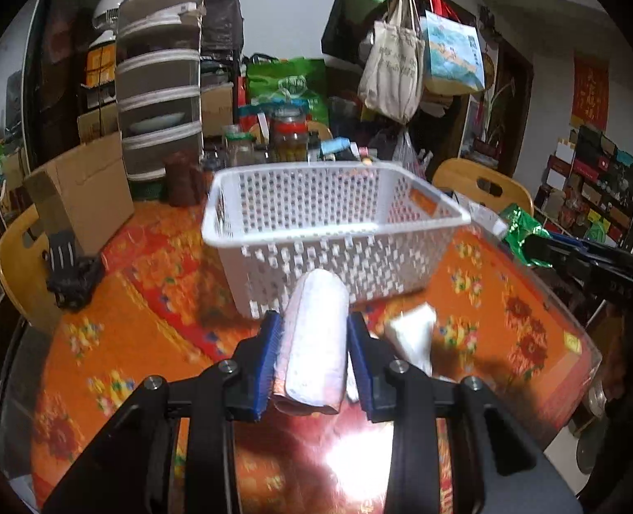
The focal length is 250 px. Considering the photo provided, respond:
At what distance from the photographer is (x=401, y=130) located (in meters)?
0.941

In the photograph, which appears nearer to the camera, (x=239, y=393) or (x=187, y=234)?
(x=239, y=393)

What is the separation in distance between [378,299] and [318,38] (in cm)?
156.1

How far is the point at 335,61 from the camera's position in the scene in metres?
1.158

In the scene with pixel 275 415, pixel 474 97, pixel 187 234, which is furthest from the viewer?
pixel 474 97

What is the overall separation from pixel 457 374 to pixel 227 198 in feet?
1.275

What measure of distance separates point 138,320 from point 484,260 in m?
0.593

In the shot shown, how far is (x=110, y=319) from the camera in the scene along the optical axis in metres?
0.259

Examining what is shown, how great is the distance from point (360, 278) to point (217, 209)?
18.1 cm

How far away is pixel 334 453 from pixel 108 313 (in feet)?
1.101

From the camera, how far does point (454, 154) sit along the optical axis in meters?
2.153

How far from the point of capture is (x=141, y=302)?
294mm

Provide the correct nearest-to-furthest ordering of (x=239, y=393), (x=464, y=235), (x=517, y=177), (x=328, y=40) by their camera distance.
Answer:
(x=239, y=393) → (x=464, y=235) → (x=328, y=40) → (x=517, y=177)

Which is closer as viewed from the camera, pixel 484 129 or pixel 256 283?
pixel 256 283

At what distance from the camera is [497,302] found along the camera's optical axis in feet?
1.090

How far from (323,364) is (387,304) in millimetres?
249

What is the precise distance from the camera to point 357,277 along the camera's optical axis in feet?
0.899

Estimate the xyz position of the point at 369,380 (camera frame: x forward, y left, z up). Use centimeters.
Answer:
(7.2, -1.7, -3.9)

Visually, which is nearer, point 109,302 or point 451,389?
point 451,389

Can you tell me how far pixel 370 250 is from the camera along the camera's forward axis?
248 millimetres

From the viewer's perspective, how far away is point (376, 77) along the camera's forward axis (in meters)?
0.765

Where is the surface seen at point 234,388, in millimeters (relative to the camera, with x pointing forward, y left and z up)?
(68, 25, -41)

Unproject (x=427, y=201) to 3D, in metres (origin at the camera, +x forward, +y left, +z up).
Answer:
(0.347, -0.166, 0.082)
